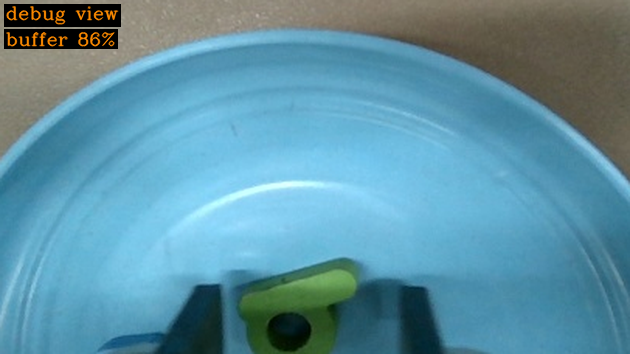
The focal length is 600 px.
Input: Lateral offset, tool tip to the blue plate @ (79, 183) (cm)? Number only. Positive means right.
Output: -6.1
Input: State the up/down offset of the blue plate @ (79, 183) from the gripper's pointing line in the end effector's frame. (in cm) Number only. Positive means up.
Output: +4.3
